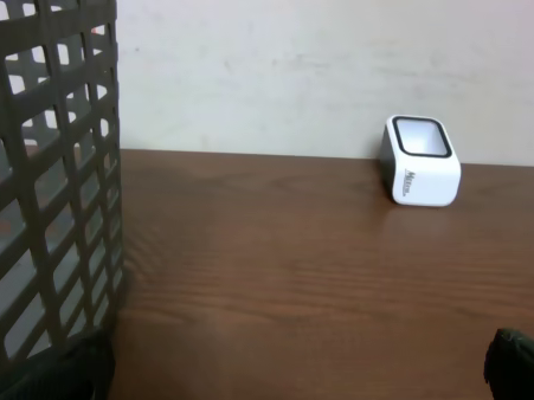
Q: How much farther forward along the gripper's pointing direction is the scanner seen at x=423, y=160 than the fingertips (mm)? Answer in JSON.
A: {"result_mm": 400}
Q: Estimate how far the scanner seen at x=423, y=160 sits to the left or right of the gripper tips. Give it in mm. Answer in JSON. Positive means right.
A: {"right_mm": 160}
